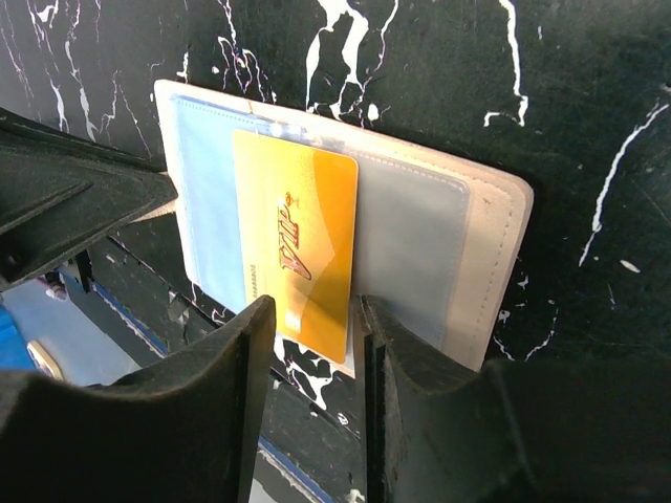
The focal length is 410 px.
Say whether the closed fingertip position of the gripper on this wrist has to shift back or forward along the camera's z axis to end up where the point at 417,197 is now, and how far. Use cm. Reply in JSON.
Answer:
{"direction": "back", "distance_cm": 3.0}

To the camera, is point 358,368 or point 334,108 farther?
point 358,368

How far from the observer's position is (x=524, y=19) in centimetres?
9.2

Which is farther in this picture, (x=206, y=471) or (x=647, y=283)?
(x=647, y=283)

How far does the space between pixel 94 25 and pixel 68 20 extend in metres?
0.025

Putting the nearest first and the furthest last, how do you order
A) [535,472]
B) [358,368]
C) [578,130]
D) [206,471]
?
[535,472], [206,471], [578,130], [358,368]

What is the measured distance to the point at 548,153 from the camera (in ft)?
0.327

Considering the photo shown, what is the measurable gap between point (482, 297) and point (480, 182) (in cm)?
3.4

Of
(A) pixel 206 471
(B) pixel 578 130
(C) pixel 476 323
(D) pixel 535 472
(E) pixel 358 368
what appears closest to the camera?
(D) pixel 535 472

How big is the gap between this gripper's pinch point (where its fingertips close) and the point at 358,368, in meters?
0.030

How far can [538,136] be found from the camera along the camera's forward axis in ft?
0.327

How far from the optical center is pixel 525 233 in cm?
11.0

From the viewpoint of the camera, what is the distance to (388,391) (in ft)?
0.268

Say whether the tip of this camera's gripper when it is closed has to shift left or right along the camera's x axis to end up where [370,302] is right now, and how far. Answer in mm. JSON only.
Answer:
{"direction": "right", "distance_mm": 19}

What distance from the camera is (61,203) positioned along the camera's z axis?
6.91 inches

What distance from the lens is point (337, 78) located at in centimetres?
12.7

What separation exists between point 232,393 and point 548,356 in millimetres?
91

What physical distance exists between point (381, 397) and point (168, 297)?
21.2 centimetres

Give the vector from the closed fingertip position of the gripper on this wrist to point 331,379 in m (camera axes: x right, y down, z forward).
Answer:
(0.006, 0.041, 0.041)

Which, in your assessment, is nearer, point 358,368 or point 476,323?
point 476,323

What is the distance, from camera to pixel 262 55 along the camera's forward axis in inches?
5.54

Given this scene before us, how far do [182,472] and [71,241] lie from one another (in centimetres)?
15.9

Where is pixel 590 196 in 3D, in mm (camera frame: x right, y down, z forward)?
(61, -14, 98)

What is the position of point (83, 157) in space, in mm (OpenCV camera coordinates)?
(-106, -41, 172)

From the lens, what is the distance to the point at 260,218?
0.163 m

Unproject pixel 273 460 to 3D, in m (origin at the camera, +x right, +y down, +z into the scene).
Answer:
(-0.040, 0.131, 0.261)
